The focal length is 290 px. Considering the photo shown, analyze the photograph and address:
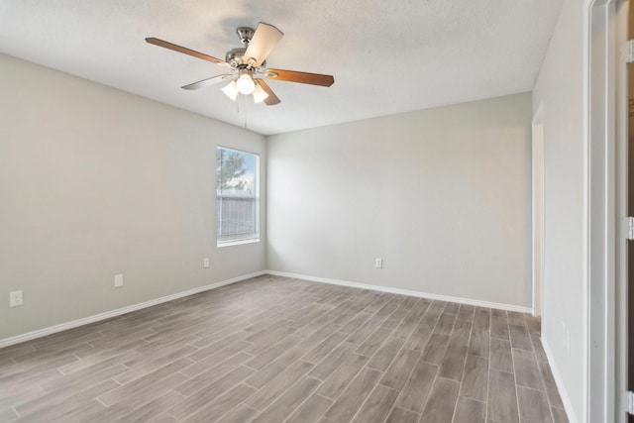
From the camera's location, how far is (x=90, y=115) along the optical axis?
3016 millimetres

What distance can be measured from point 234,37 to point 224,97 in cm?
133

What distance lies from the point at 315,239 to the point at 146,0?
12.0ft

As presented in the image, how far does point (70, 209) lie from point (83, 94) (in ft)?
3.93

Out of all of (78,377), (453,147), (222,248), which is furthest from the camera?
(222,248)

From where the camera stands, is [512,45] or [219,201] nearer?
[512,45]

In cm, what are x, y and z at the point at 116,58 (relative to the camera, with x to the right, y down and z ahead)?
(-181, -138, 257)

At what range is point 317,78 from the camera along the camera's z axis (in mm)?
2131

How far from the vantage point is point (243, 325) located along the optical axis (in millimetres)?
2998

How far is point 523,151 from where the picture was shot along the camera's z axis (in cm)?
332

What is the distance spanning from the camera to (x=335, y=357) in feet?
7.79

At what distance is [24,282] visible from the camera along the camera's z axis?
8.49 ft

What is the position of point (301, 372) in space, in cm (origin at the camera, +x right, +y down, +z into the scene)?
(-12, 121, 214)

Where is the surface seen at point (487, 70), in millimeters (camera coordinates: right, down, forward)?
(1676, -1380, 2799)

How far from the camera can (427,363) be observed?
228 cm

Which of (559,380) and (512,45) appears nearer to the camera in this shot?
(559,380)

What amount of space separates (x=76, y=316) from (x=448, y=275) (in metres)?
4.27

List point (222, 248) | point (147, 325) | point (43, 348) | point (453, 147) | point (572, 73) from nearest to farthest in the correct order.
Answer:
point (572, 73)
point (43, 348)
point (147, 325)
point (453, 147)
point (222, 248)

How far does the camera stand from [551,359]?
221 cm

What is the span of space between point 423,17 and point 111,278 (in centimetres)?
389

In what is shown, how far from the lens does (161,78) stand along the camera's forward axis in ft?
9.77

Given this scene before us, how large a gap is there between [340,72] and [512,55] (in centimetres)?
153

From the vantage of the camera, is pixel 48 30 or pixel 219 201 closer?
pixel 48 30
